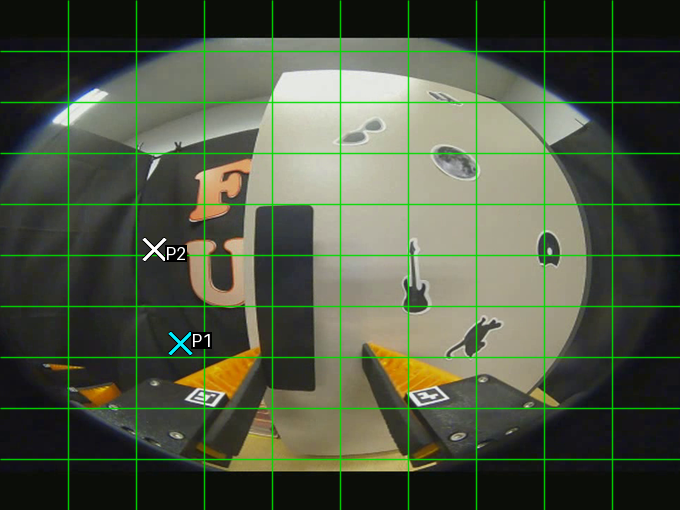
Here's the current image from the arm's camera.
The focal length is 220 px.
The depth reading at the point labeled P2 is 0.611 metres.
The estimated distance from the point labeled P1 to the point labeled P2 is 0.498 metres.
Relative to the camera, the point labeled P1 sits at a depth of 0.683 metres.
